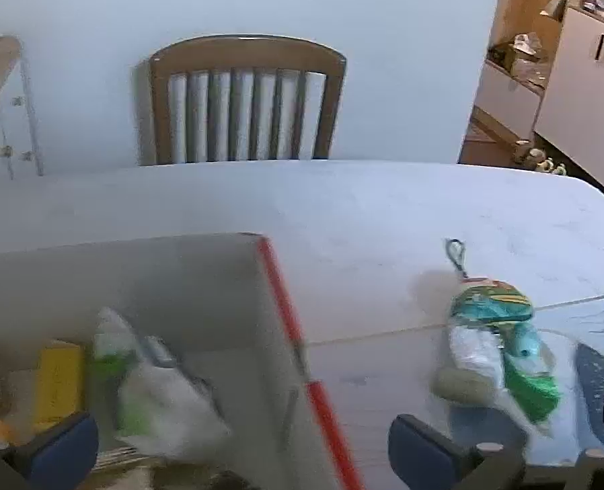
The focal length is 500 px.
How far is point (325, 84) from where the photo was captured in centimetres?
113.9

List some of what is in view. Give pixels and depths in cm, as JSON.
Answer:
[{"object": "yellow block", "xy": [59, 382], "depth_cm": 29.4}, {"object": "chair", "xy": [247, 103], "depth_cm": 118.9}, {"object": "table", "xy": [325, 207], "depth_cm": 57.0}]

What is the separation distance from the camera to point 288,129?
1.251m

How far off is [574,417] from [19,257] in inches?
17.81

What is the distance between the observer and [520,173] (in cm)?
74.2

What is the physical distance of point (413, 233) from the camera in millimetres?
554

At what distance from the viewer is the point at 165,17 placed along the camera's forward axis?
3.478 ft

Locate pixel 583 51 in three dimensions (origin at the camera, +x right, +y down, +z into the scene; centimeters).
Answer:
(147.9, -103.8, 218.6)

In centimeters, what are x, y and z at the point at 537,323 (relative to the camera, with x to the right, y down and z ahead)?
(24.0, 7.3, 46.5)

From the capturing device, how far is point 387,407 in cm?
36.2

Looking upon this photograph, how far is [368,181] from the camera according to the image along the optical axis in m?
0.633

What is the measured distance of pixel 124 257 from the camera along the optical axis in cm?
30.9

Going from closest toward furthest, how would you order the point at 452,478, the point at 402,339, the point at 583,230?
the point at 452,478
the point at 402,339
the point at 583,230

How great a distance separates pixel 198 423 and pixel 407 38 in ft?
4.213

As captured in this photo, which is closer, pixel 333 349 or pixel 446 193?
pixel 333 349

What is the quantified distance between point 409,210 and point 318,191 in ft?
0.365

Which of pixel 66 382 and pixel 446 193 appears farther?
pixel 446 193

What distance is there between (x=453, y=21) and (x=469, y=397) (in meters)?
1.239
